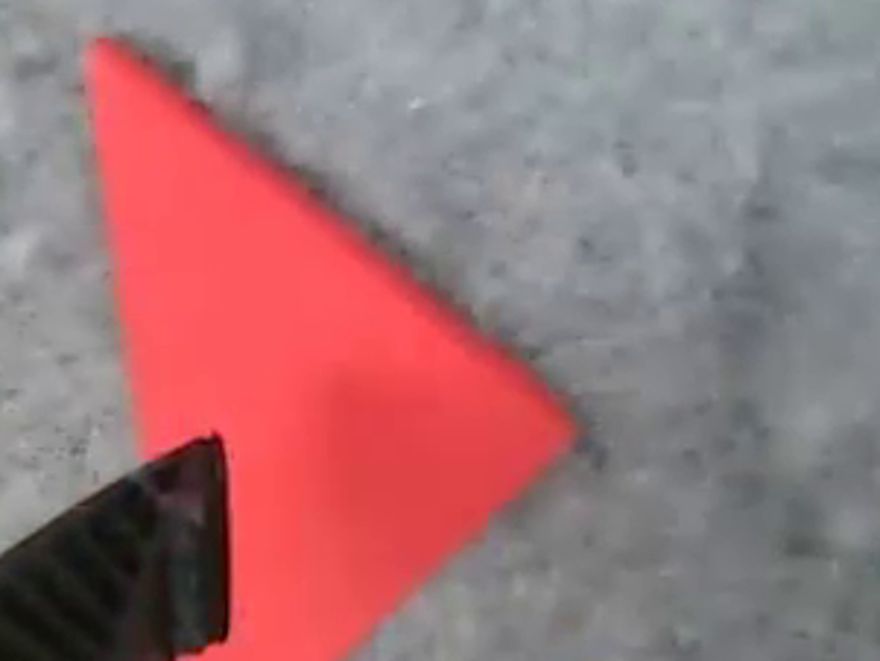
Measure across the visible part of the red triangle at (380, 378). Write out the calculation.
Actual size ≈ 4.5 cm
Opposite edges: (136, 414), (512, 360)
Size in pixels = sqrt((512 - 136)^2 + (414 - 360)^2) = 380 px
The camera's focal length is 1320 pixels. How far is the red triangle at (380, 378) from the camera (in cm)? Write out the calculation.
Distance from the camera = focal length * actual size / size in pixels = 1320 * 4.5 / 380 = 15.6 cm
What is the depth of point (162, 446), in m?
0.158
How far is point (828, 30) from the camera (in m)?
0.147
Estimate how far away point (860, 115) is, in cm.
15.1
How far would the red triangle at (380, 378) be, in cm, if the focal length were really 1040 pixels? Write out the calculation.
Distance from the camera = focal length * actual size / size in pixels = 1040 * 4.5 / 380 = 12.3 cm
